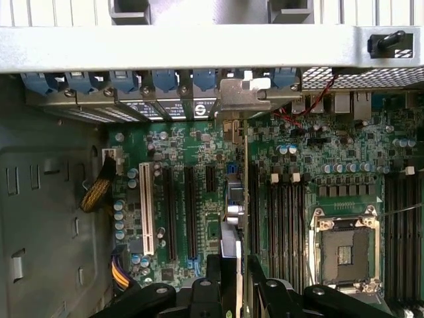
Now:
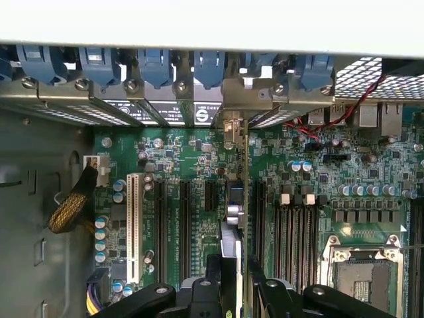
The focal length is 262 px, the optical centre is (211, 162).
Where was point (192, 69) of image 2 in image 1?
[191, 76]
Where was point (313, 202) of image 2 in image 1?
[298, 179]
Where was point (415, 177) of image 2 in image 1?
[388, 154]
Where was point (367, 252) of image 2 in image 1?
[348, 221]
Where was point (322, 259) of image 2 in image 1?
[310, 228]
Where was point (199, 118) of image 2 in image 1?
[198, 112]
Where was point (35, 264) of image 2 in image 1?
[72, 237]
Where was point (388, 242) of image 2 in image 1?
[366, 212]
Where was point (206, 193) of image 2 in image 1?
[207, 176]
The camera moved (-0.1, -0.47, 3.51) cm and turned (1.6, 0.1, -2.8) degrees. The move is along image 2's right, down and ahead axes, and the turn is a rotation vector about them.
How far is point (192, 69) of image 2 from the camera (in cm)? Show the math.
In image 1: (191, 76)
Lens distortion: small
With the camera's turn undone = (191, 76) rotated by (-1.6, -0.1, 2.8) degrees = (195, 83)
Disparity in y = 83 - 69 = 14 px
Pixels from centre = 83 - 162 = -79 px
Depth = (focal length * move down - pixels from centre * move ahead) / disparity = (262 * (-0.47) - (-79) * 3.51) / 14 = (-123.14 - (-277.29)) / 14 = 154.15 / 14 = 11.0 cm
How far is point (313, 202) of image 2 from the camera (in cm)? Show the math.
In image 1: (298, 179)
Lens distortion: small
With the camera's turn undone = (298, 179) rotated by (-1.6, -0.1, 2.8) degrees = (297, 191)
Disparity in x = 297 - 313 = -16 px
Pixels from centre = 297 - 211 = 86 px
Depth = (focal length * move right - pixels from centre * move ahead) / disparity = (262 * (-0.1) - 86 * 3.51) / (-16) = (-26.2 - 301.86) / (-16) = -328.06 / (-16) = 20.5 cm
